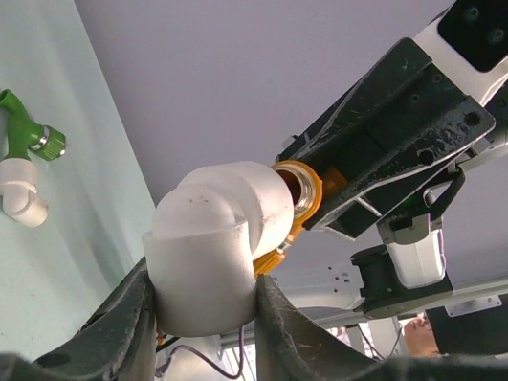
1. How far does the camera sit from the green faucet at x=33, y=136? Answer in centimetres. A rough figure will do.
approximately 46 cm
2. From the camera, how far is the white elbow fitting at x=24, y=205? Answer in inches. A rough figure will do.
approximately 16 in
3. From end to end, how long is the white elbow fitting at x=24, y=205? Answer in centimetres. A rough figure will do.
approximately 7 cm
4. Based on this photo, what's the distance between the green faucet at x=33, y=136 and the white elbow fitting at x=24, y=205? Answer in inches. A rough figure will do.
approximately 4 in
